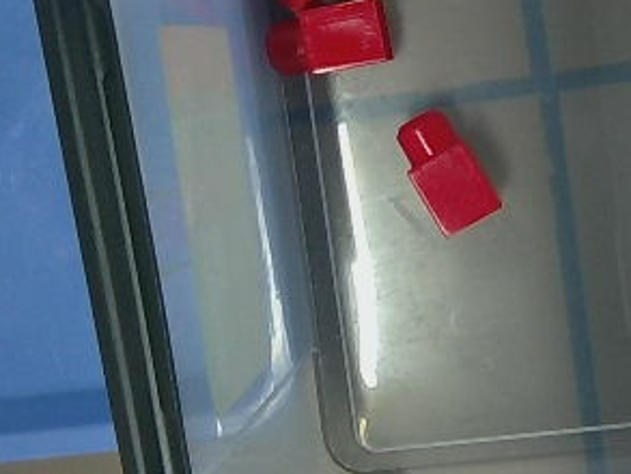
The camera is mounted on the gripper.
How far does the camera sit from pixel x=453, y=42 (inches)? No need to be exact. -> 19 inches
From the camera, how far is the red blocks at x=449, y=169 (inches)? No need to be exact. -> 18 inches
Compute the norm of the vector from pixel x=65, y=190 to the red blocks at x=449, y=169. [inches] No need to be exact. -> 8 inches
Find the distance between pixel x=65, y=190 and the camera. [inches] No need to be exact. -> 21 inches
